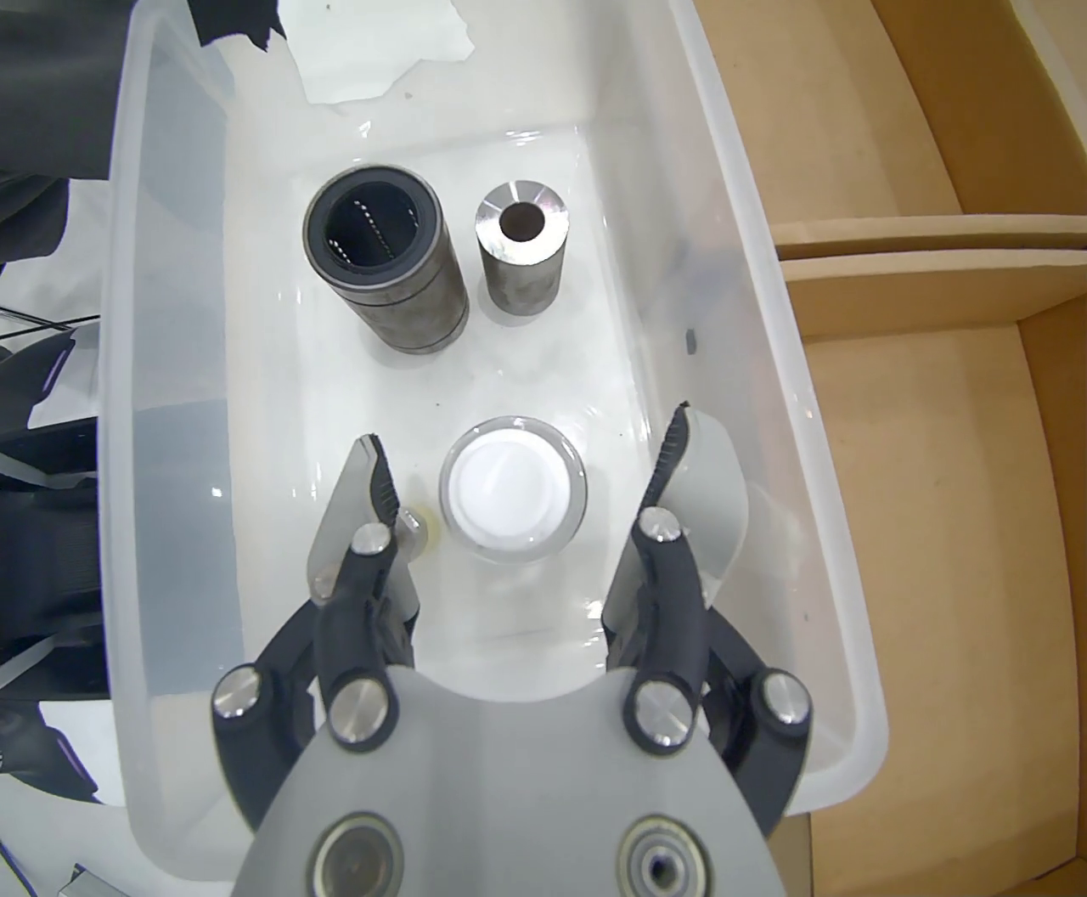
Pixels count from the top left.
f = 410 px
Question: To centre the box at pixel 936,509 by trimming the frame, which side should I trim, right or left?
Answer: left

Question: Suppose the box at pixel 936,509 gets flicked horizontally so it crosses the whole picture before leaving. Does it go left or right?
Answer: left

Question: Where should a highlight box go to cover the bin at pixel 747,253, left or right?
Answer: right

